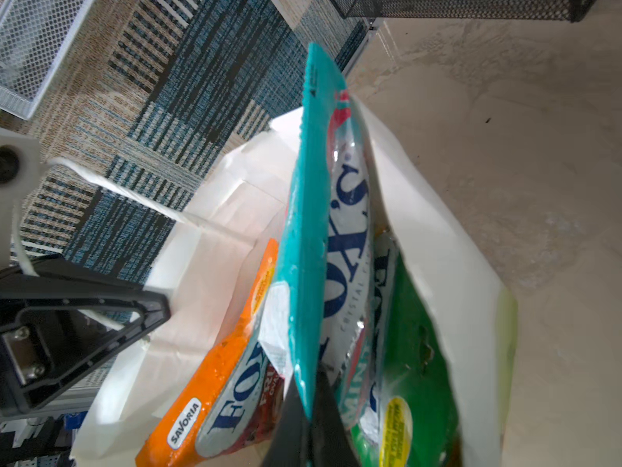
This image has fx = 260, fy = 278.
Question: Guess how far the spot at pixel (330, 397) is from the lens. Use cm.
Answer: 7.4 centimeters

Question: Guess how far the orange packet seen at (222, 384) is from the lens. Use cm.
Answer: 15.6 centimeters

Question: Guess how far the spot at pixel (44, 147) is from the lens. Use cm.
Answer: 38.5 centimeters

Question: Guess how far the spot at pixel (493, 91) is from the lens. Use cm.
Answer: 33.5 centimeters

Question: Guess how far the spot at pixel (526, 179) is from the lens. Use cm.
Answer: 28.5 centimeters

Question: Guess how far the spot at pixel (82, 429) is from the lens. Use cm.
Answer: 15.4 centimeters

